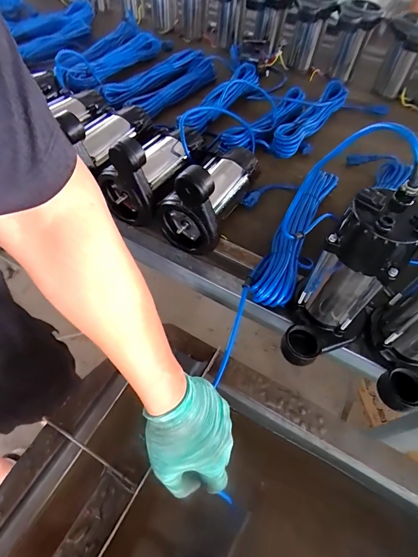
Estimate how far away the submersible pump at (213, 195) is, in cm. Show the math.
Edges: (244, 148), (183, 251)
Actual size ≈ 22.0 cm
Apparent size = √((244 - 183)² + (251 - 148)²) = 120 px
Focal length ≈ 330 px
Distance = focal length × actual size / apparent size = 330 × 22.0 / 120 = 60.5 cm
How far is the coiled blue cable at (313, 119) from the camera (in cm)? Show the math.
Edges: (273, 154), (343, 84)
Actual size ≈ 25.2 cm
Apparent size = √((343 - 273)² + (154 - 84)²) = 99 px
Distance = focal length × actual size / apparent size = 330 × 25.2 / 99 = 84.0 cm
